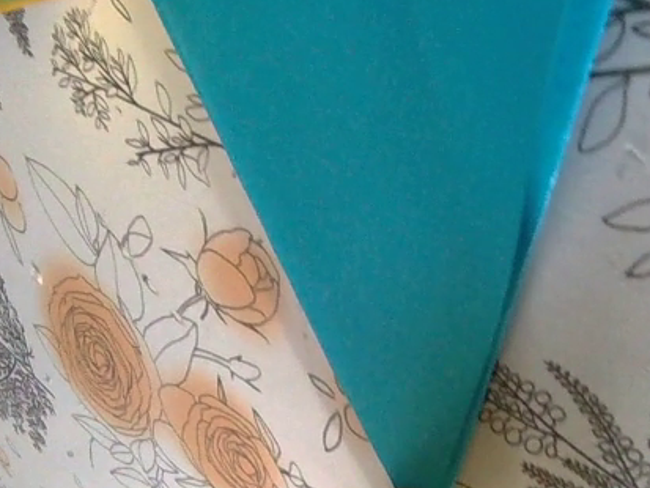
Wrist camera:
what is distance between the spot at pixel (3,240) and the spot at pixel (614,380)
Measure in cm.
Estimated: 14.0 cm.
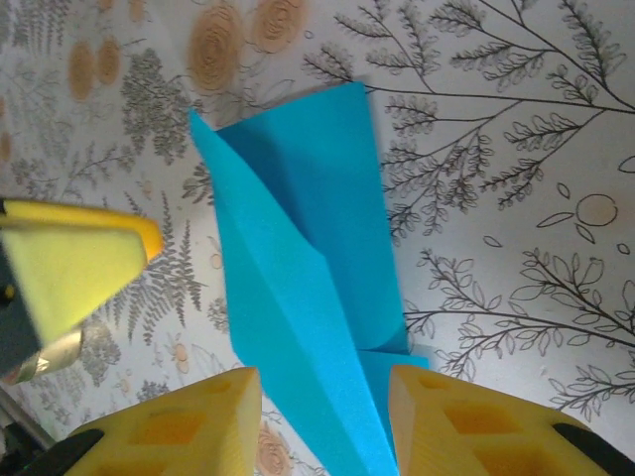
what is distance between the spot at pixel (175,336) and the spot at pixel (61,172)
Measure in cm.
Estimated: 18.1 cm.
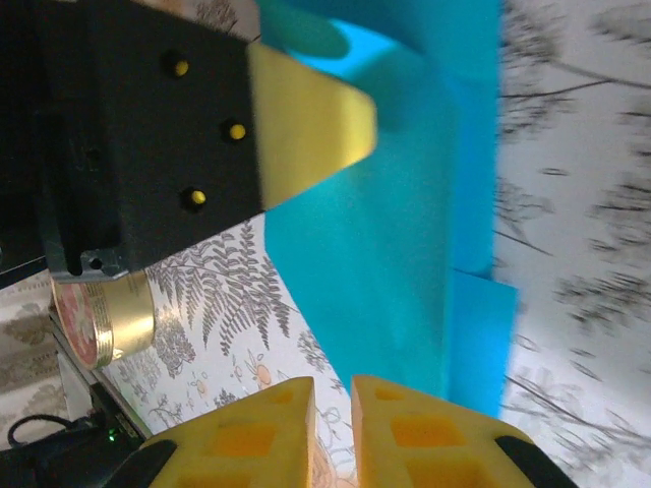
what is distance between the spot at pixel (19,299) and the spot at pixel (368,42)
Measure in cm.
Estimated: 66.4 cm.
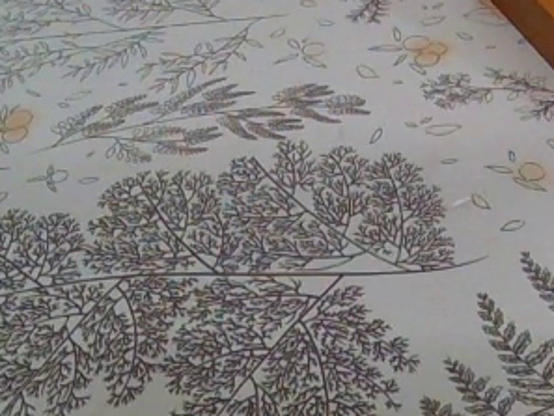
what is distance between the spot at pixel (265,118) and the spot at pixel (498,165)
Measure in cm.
Estimated: 7.9 cm.
